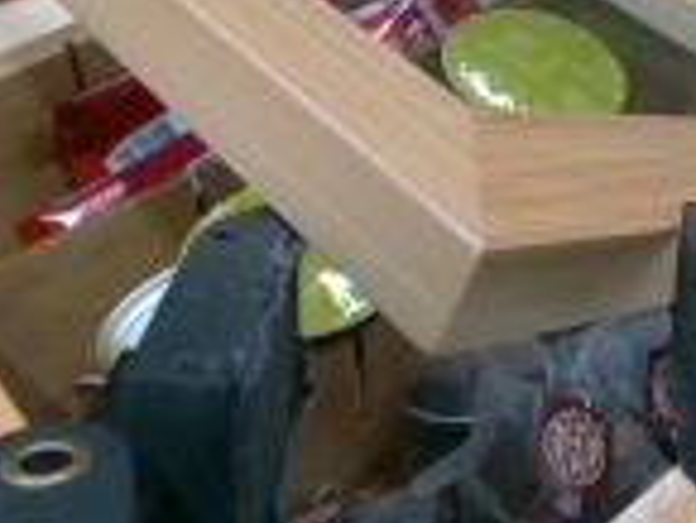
Question: I need to know: is the spot at column 40, row 74 over 50 centimetres from the camera?
(a) Yes (b) No
Answer: (b)

Question: I need to know: is the spot at column 348, row 347 over 10 centimetres from the camera?
(a) No (b) Yes
Answer: (b)

Question: I need to know: is the spot at column 693, row 31 over 70 centimetres from the camera?
(a) Yes (b) No
Answer: (b)

Question: I need to know: is the spot at column 669, row 453 over 10 centimetres from the camera?
(a) No (b) Yes
Answer: (b)

Question: I need to know: is the spot at column 276, row 338 over 4 centimetres from the camera?
(a) No (b) Yes
Answer: (b)

Question: I need to know: is the spot at column 348, row 323 over 35 centimetres from the camera?
(a) No (b) Yes
Answer: (a)

Question: How far off is the spot at column 328, row 55 from whoever took this picture?
(a) 4.1 centimetres (b) 6.8 centimetres (c) 11.3 centimetres
Answer: (c)

